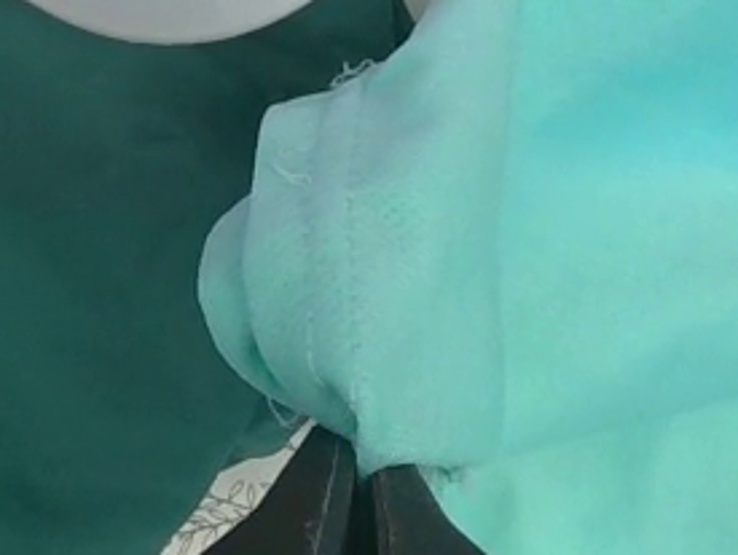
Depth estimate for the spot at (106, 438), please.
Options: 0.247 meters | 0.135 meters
0.247 meters

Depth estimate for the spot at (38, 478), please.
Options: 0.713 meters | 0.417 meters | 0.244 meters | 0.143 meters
0.244 meters

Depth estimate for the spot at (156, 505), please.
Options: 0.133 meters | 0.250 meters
0.250 meters

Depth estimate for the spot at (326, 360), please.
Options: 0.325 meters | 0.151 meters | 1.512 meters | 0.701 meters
0.151 meters

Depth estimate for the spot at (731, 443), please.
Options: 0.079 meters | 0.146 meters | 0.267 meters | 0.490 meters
0.267 meters

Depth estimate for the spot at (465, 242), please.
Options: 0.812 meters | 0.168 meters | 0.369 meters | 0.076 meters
0.168 meters

